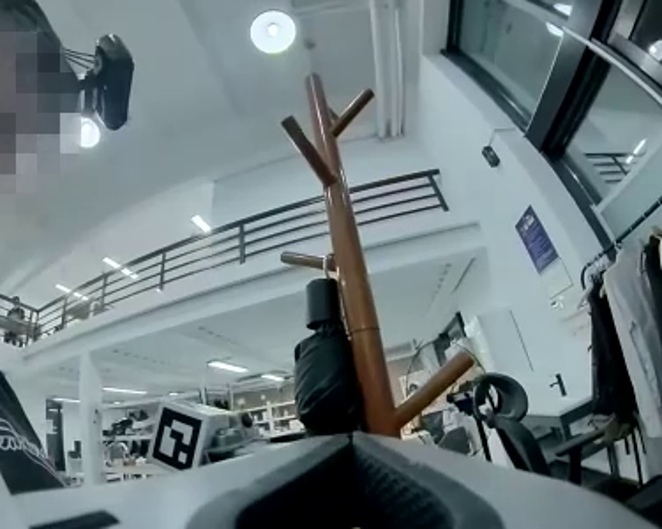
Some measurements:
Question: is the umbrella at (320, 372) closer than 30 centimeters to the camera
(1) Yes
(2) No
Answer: 1

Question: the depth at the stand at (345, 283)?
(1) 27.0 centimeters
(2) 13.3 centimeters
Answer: 1

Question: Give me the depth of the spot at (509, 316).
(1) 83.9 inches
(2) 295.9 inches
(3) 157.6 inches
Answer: 1

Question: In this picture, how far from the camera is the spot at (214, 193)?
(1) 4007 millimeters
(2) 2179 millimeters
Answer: 1

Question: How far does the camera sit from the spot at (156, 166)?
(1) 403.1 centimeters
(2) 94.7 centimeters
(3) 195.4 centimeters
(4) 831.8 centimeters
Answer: 1

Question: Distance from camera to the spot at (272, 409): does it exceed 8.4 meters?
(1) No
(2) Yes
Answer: 1

